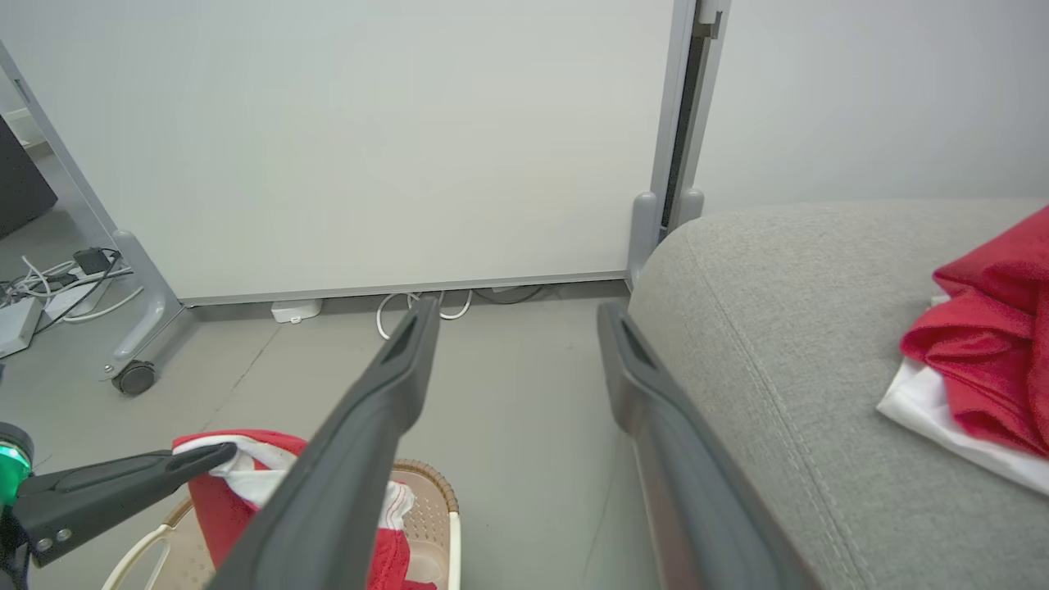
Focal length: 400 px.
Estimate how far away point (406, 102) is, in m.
0.594
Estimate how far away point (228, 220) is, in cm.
70.5
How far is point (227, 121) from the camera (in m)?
0.602
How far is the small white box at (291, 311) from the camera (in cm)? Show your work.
Physical size ≈ 9.7 cm
Edge pixels: (273, 313), (320, 310)
Size in the image = √((320 - 273)² + (313 - 310)²) = 47 px
Distance from the camera = focal length × physical size / size in the image = 400 × 9.7 / 47 = 82.6 cm
